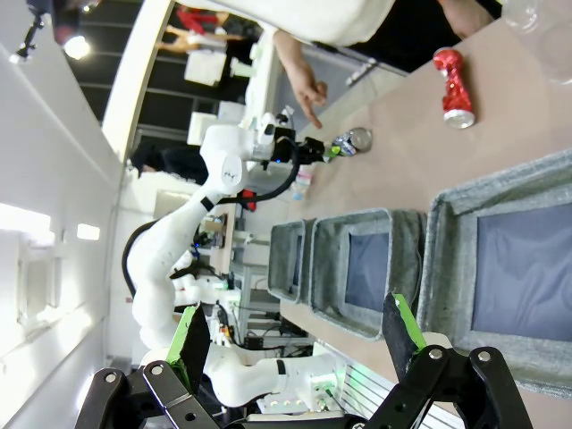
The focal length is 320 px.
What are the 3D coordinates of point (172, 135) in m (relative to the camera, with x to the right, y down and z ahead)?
(-2.161, -1.662, 5.953)

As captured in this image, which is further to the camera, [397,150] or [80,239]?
[80,239]

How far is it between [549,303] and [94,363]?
17.459 feet

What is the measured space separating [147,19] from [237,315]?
6108mm

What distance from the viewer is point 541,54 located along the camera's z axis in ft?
0.965

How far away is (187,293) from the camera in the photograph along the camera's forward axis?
2.419m

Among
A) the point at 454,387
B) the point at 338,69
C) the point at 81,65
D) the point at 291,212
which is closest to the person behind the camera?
the point at 454,387

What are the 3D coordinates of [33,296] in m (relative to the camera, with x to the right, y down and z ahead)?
(-2.243, 0.673, 2.246)

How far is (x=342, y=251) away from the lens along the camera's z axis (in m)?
0.752

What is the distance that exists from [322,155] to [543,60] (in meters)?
0.615

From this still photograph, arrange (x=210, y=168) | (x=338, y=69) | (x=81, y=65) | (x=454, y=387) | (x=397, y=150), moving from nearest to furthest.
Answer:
1. (x=454, y=387)
2. (x=397, y=150)
3. (x=210, y=168)
4. (x=338, y=69)
5. (x=81, y=65)

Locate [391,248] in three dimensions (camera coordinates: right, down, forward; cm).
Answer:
(16.6, 4.2, 48.6)

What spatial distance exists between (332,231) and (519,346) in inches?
19.81

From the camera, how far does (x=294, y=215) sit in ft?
3.718

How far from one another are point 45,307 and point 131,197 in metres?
3.603

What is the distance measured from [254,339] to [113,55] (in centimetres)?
582.2

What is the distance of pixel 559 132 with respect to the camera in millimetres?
282

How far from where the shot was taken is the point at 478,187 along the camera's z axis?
1.125ft

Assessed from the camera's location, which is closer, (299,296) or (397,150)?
(397,150)

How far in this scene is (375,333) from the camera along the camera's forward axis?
1.782 ft

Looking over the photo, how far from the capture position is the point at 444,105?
17.08 inches

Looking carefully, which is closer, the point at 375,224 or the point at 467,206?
the point at 467,206

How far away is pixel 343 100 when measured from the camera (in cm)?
295.8
